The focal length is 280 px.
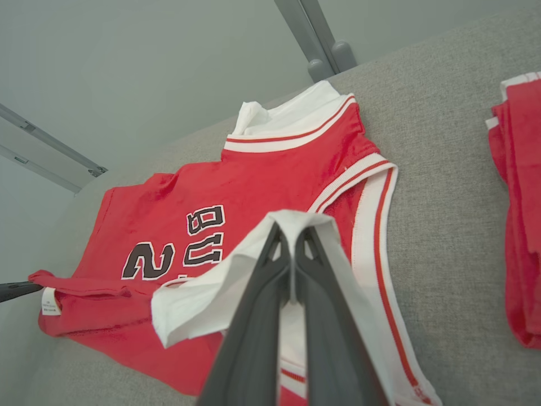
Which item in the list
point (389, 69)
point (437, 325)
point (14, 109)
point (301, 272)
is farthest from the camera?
point (14, 109)

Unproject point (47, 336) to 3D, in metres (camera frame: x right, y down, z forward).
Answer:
(-0.306, 0.183, 0.382)

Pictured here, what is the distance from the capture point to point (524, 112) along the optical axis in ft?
0.421

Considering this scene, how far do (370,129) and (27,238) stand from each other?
44.40 inches

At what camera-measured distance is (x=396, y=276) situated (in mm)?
156

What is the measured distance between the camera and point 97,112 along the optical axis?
843mm

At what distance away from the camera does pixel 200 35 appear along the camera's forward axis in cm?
59.0

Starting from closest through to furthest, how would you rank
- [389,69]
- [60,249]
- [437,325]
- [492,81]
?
[437,325]
[492,81]
[389,69]
[60,249]

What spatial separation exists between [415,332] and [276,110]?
0.888 ft

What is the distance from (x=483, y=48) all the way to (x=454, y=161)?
119 mm

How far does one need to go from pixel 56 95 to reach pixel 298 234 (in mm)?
1011

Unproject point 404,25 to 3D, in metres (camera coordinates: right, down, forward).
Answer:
(0.255, -0.338, 0.508)

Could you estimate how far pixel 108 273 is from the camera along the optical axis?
1.098ft

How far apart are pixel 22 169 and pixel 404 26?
3.869ft

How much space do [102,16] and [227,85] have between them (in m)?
0.294

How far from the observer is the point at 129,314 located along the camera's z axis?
265 millimetres

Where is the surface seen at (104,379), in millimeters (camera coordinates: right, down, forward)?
(-155, 165, 260)

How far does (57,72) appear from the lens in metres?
0.738

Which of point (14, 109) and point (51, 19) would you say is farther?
point (14, 109)

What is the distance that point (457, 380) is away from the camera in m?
0.121

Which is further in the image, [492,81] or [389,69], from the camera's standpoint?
[389,69]

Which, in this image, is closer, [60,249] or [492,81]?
[492,81]

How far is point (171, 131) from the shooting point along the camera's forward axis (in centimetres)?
85.8
